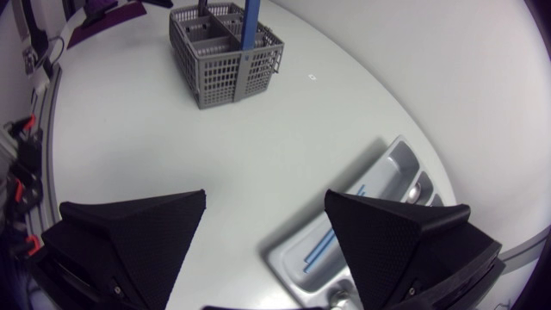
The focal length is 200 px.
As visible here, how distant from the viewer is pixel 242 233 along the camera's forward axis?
246mm

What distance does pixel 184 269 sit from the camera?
201 millimetres

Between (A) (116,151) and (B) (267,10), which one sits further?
(B) (267,10)

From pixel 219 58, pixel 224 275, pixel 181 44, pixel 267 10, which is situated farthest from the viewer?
pixel 267 10

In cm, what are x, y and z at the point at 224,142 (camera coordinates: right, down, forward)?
(-7.0, -0.4, 31.1)

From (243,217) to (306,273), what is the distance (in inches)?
4.88

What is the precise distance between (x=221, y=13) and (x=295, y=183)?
16.19 inches

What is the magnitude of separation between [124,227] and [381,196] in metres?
0.394

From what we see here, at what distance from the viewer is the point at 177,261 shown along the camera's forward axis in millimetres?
65

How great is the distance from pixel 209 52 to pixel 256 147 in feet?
0.586

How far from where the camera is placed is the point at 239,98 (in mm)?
353

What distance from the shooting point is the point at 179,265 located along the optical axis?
0.066 meters

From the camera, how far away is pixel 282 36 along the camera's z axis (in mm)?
541

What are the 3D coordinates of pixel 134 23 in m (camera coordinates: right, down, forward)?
(-0.453, -0.415, 0.456)

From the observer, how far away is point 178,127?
0.305 metres

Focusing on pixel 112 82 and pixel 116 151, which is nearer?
pixel 116 151

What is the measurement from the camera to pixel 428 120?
18.46 inches

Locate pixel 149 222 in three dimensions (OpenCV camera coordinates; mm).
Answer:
(-38, 25, 51)

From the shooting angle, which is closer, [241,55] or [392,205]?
[392,205]

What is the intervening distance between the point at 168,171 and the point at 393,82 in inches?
26.16

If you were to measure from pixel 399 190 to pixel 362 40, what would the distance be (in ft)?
1.654

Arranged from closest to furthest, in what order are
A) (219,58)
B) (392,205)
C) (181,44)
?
(392,205), (219,58), (181,44)

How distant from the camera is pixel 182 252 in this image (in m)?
0.070
